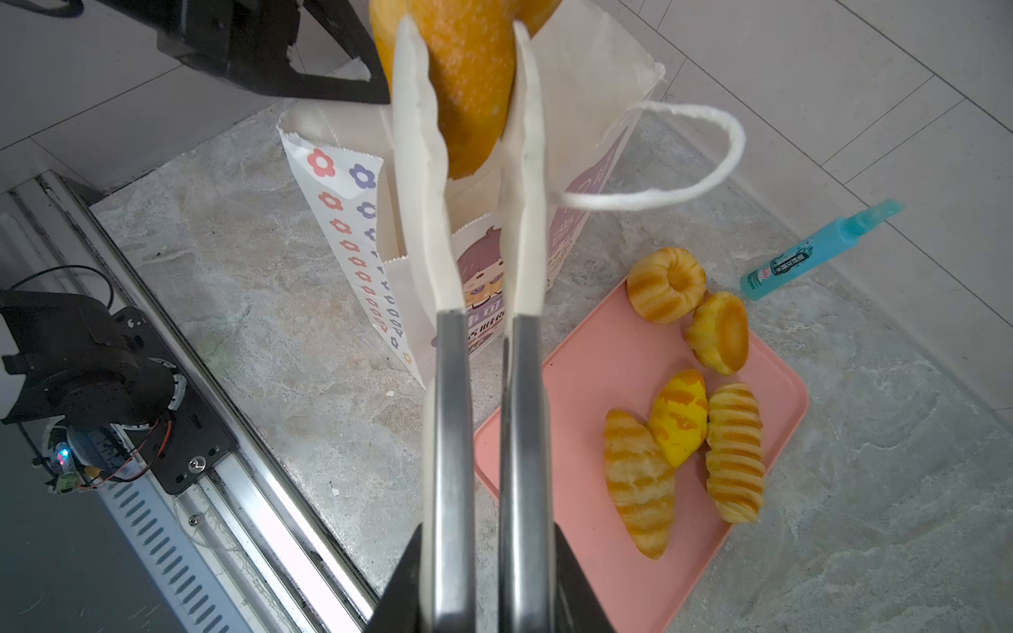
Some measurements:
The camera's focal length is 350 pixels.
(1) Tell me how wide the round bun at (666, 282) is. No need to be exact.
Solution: 93 millimetres
